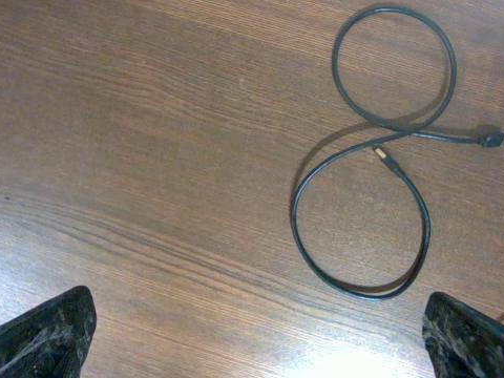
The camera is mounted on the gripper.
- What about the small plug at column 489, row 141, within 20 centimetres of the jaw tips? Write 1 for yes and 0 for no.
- 0
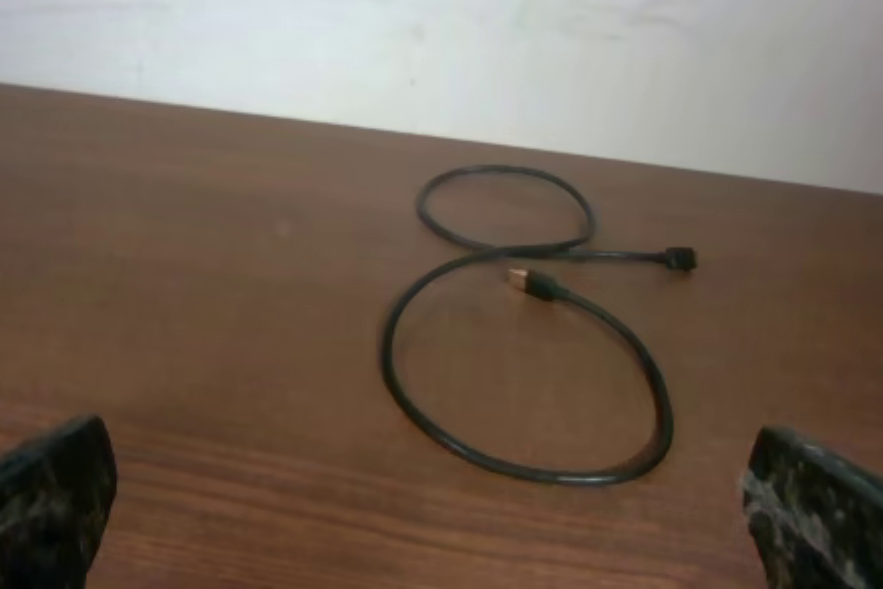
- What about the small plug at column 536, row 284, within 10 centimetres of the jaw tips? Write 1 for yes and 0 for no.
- 0
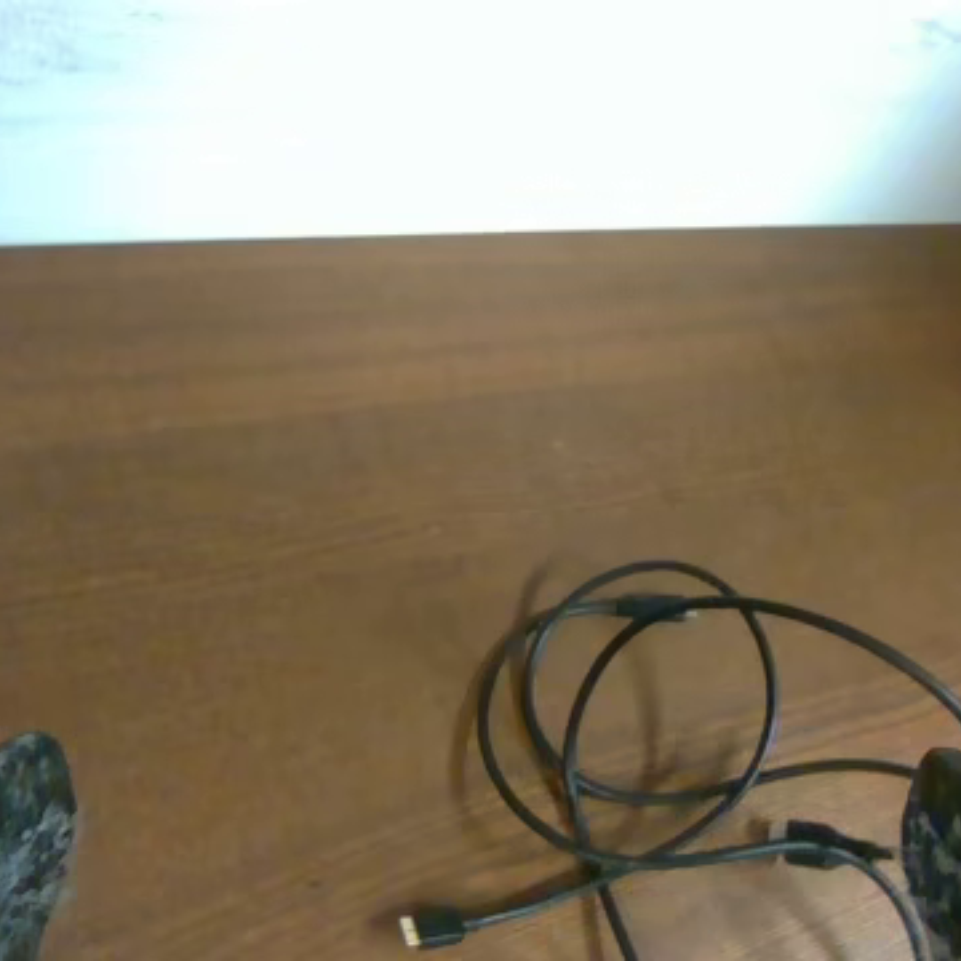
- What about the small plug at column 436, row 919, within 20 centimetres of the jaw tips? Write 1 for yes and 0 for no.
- 0
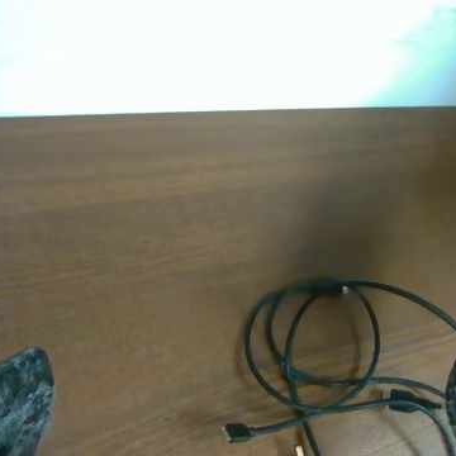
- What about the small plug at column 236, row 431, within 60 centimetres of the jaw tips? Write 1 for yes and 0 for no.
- 1
